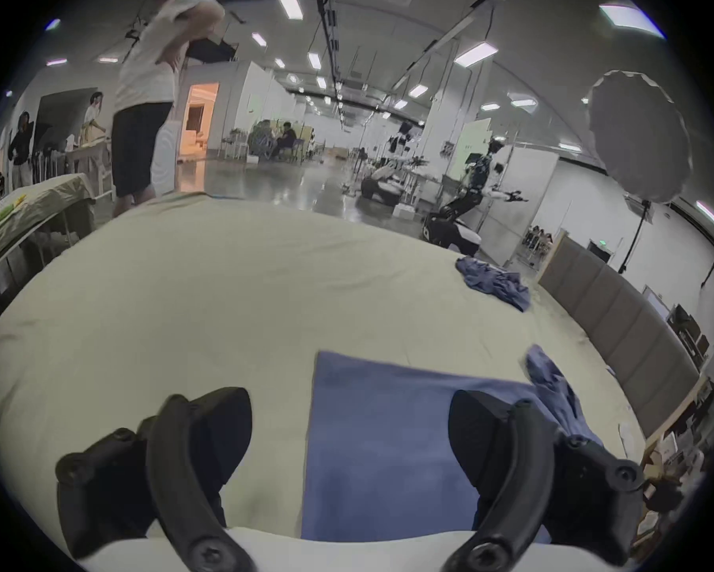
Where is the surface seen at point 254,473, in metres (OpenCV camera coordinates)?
(-0.093, 0.170, 0.142)

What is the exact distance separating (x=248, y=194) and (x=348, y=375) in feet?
9.27

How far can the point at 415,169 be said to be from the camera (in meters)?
3.39

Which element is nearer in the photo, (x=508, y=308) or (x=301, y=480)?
(x=301, y=480)

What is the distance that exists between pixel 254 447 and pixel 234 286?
0.27 m

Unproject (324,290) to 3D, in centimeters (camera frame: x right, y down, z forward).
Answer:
(-6.1, 0.8, 41.8)

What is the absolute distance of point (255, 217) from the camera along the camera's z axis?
2.083 feet

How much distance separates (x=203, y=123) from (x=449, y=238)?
706.5 cm

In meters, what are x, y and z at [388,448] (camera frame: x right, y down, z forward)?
(0.035, 0.175, 0.199)

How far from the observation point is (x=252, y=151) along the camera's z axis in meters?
4.83

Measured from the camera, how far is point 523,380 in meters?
0.35

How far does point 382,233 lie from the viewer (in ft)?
2.72

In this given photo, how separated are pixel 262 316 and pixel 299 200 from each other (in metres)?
2.70

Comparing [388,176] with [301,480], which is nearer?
[301,480]

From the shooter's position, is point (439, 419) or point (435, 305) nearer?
point (439, 419)

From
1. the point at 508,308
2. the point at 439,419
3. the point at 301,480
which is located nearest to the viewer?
the point at 301,480

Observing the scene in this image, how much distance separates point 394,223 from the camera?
9.407 ft

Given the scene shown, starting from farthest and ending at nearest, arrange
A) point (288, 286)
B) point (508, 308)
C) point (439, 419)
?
point (508, 308)
point (288, 286)
point (439, 419)

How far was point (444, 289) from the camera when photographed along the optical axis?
0.58m

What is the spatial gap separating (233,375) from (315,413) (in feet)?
0.34

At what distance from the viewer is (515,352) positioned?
0.42 m

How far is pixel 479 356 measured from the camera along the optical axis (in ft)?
1.25

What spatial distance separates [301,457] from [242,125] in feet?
23.33
